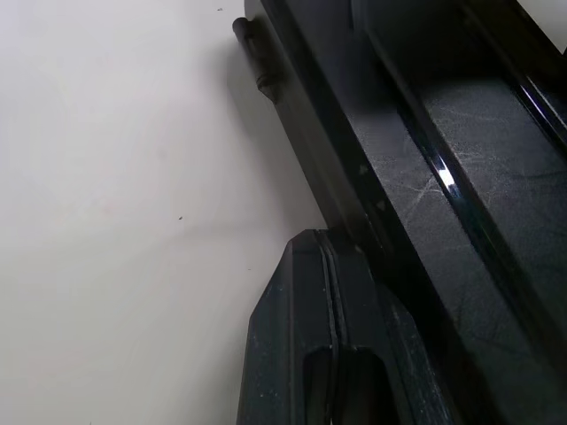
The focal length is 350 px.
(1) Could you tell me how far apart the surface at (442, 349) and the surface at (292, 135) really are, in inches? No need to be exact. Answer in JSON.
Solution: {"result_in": 3}
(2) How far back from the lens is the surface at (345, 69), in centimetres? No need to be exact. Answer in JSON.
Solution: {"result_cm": 9}
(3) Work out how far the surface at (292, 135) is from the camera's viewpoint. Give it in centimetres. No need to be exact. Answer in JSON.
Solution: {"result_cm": 12}
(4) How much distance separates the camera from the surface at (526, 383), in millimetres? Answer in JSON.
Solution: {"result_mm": 64}
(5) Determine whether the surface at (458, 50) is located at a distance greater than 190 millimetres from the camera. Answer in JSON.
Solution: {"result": false}
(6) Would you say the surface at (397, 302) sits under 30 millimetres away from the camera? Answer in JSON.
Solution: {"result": false}
